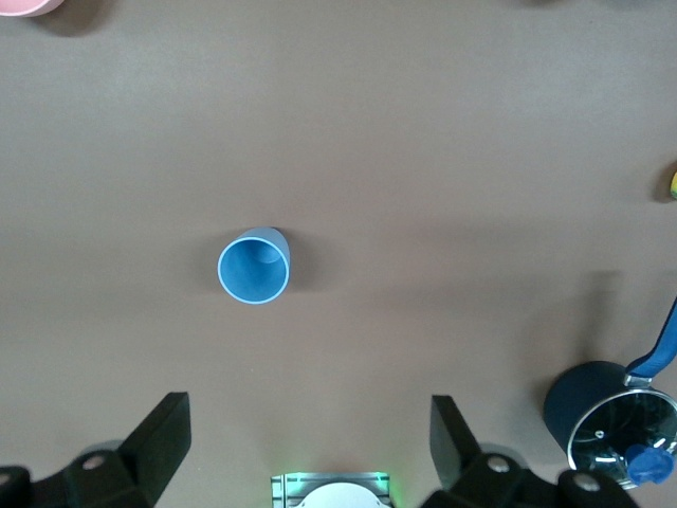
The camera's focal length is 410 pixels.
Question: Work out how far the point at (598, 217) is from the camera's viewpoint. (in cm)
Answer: About 56.0 centimetres.

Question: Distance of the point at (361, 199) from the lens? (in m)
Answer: About 0.540 metres.

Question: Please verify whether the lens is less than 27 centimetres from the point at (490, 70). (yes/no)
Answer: No.

